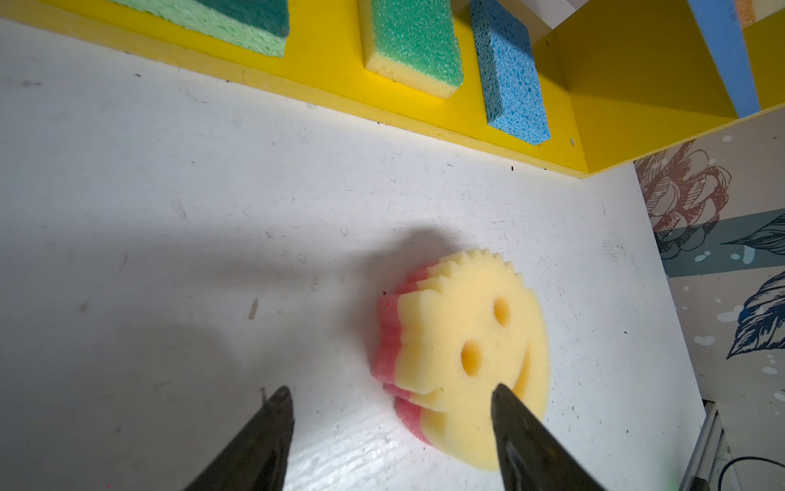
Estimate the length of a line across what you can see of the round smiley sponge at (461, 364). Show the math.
Actual size: about 10.6 cm
Endpoints: (397, 414), (539, 306)
Apparent size = sqrt((539 - 397)^2 + (414 - 306)^2) = 178 px
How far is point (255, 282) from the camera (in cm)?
12.2
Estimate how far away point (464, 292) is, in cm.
14.4
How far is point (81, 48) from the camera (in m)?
0.10
